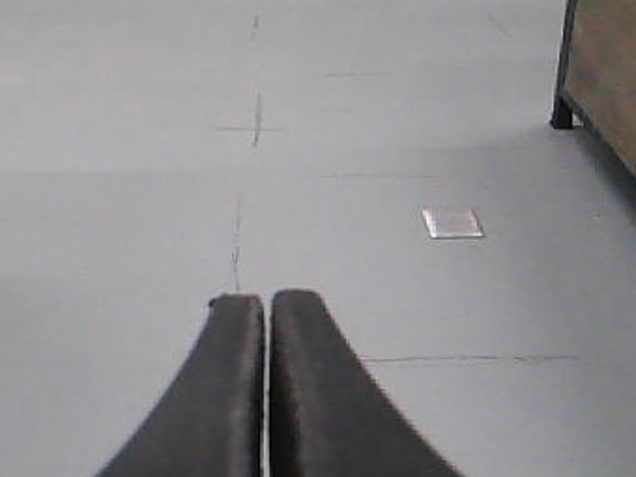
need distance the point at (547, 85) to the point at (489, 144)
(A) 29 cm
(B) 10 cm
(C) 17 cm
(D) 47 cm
D

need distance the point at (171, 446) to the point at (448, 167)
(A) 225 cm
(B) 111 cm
A

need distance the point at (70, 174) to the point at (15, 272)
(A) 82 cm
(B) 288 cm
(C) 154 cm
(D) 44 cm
D

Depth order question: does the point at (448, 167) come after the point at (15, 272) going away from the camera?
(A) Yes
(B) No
A

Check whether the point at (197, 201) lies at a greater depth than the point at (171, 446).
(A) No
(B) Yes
B

